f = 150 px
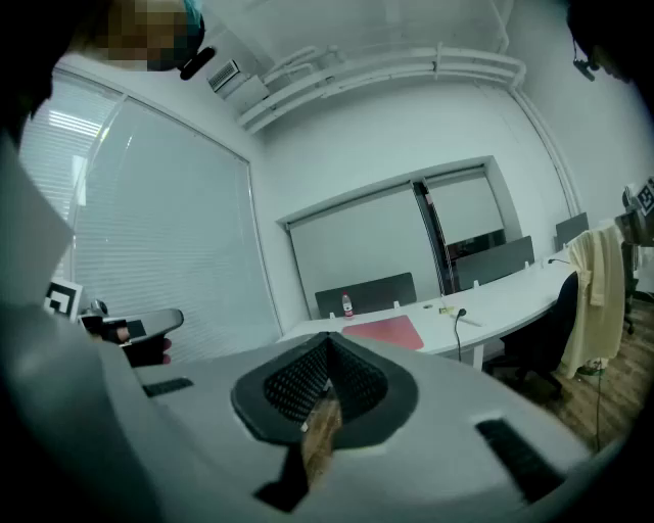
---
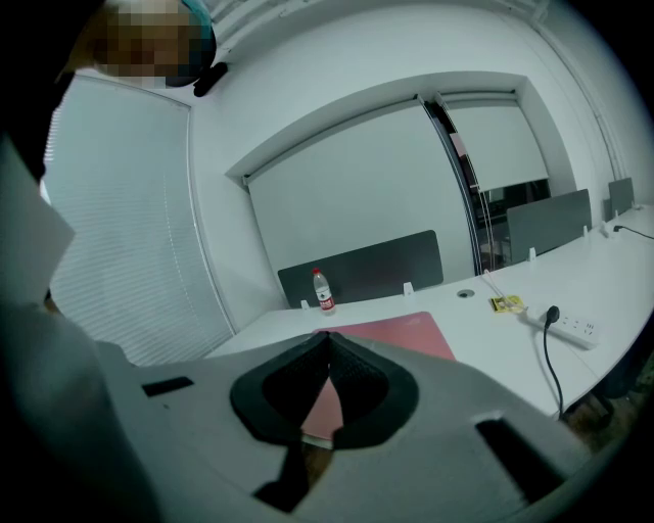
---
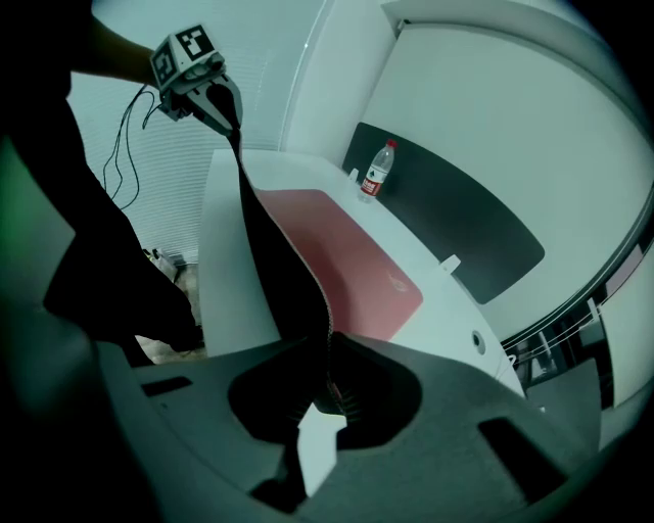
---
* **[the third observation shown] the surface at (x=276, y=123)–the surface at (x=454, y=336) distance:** 3.6 feet
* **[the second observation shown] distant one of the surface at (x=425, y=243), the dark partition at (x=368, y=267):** the dark partition at (x=368, y=267)
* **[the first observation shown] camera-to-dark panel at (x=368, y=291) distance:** 3.9 feet
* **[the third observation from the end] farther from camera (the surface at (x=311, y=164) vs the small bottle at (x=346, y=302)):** the surface at (x=311, y=164)
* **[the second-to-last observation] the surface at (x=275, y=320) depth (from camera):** 2.7 feet
